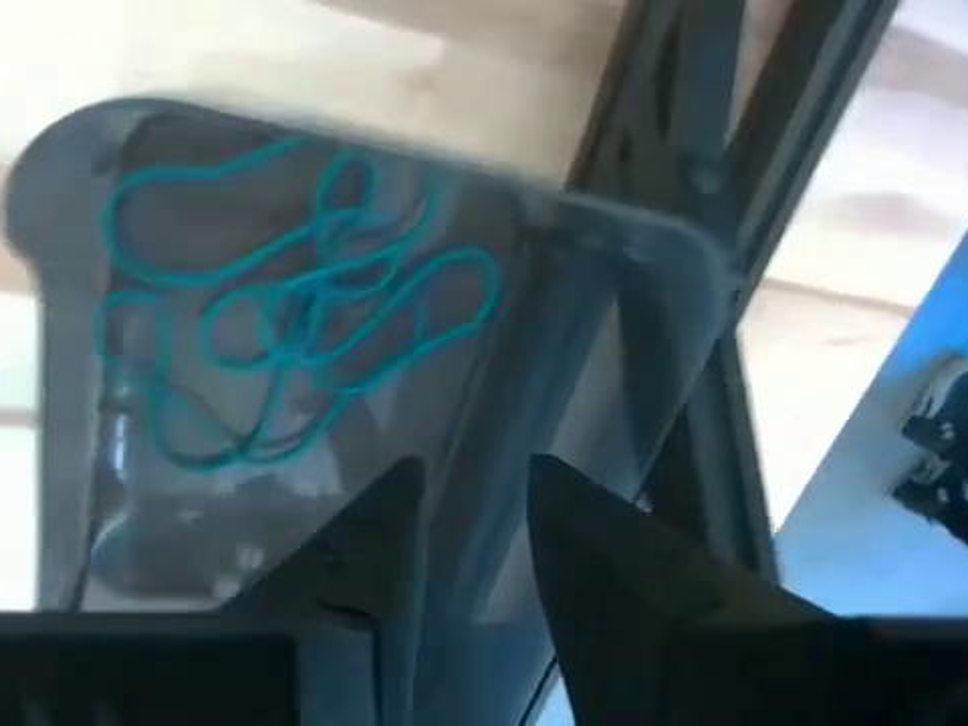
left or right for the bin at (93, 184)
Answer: left
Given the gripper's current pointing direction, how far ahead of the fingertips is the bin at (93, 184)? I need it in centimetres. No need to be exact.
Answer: approx. 8 centimetres
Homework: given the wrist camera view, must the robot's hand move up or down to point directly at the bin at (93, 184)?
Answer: up
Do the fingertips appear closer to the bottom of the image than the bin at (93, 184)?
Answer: yes
